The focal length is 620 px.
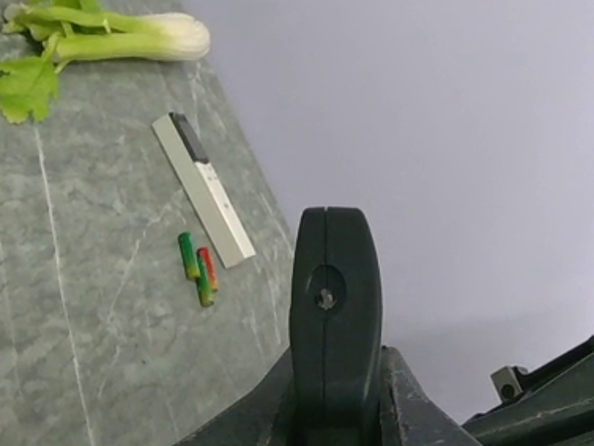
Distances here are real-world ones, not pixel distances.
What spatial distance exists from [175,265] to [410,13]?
18.82 inches

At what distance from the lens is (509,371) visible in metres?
0.236

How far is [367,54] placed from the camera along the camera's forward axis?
817 mm

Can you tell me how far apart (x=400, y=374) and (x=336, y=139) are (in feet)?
2.385

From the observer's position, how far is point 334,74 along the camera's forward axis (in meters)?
0.831

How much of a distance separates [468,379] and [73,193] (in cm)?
55.2

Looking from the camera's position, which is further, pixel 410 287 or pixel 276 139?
pixel 276 139

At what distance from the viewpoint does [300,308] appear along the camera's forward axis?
91mm

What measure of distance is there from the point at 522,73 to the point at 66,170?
1.813 ft

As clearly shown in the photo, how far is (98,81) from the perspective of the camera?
56.0 cm

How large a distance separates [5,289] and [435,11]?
62.7 centimetres

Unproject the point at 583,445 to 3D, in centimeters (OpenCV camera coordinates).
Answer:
(8.3, 6.4, 16.4)

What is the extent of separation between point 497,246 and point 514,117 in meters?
0.163

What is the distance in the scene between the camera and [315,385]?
0.089 metres

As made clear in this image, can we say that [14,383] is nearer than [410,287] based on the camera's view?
Yes

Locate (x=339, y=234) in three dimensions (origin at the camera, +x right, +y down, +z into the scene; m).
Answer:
(0.007, 0.002, 0.095)

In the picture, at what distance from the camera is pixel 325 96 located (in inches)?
32.88

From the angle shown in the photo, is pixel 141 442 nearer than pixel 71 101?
Yes

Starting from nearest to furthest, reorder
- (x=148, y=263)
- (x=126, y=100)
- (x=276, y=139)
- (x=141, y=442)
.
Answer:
(x=141, y=442), (x=148, y=263), (x=126, y=100), (x=276, y=139)

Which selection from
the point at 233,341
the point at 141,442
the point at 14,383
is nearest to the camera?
the point at 14,383

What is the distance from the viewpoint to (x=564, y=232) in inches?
29.22

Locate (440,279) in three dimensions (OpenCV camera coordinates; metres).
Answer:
(0.188, 0.074, 0.791)

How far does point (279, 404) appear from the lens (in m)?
0.102
